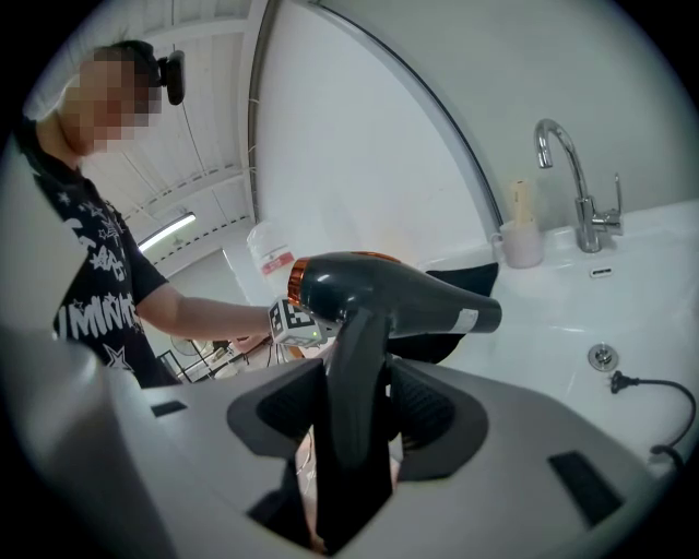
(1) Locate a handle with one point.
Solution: (357,370)
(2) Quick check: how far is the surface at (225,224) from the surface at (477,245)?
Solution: around 428.1 centimetres
